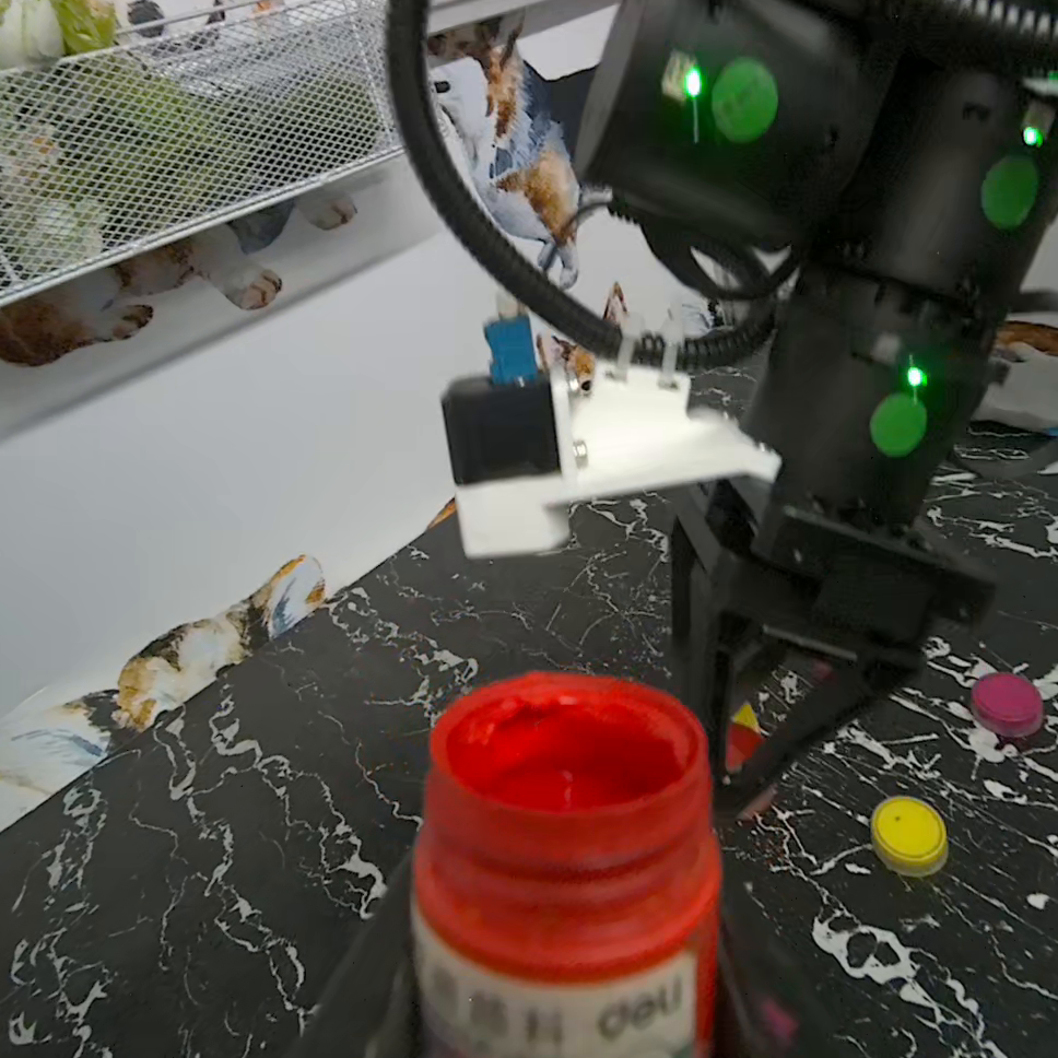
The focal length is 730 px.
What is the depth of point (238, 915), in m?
0.432
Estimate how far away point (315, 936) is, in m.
0.408
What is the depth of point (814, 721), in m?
0.209
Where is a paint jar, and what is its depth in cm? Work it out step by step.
Pixel: (518, 1002)
Opposite edges: (414, 908), (717, 908)
Apparent size = 717 − 414 = 303 px
Physical size ≈ 2.8 cm
Depth = focal length × physical size ÷ apparent size = 730 × 2.8 ÷ 303 = 6.7 cm
